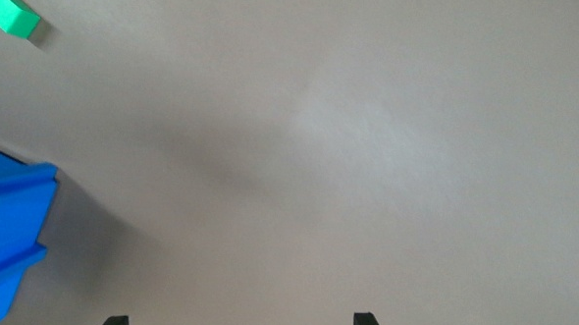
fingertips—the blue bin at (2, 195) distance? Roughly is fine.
roughly 36 centimeters
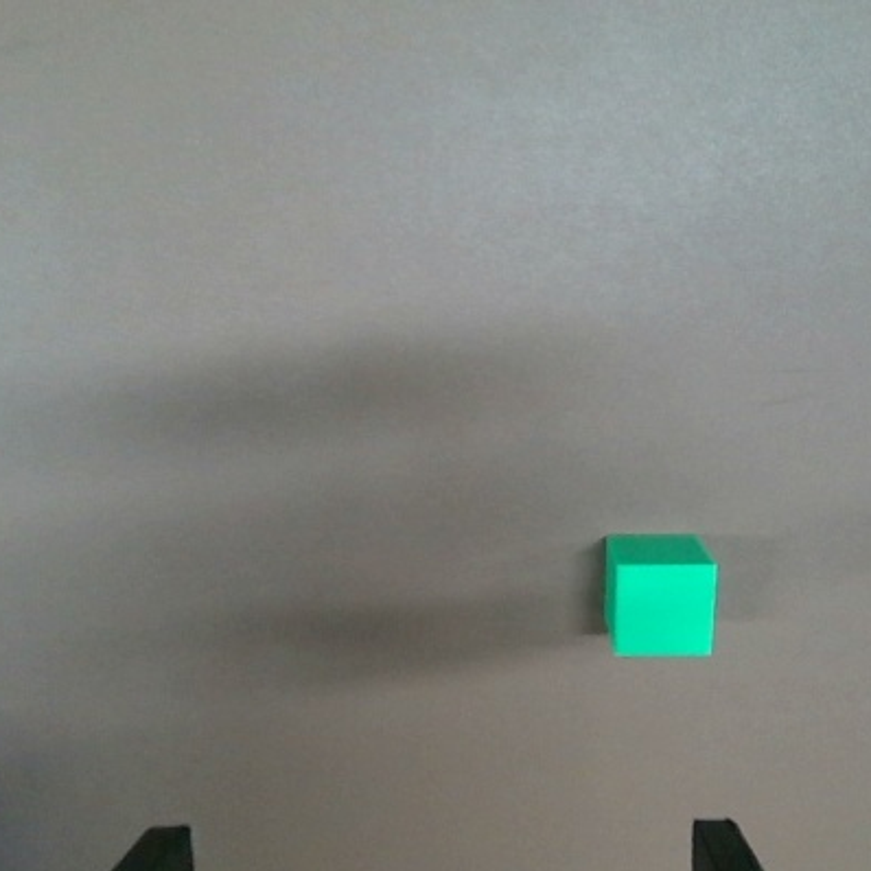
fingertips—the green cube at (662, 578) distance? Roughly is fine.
roughly 15 centimeters
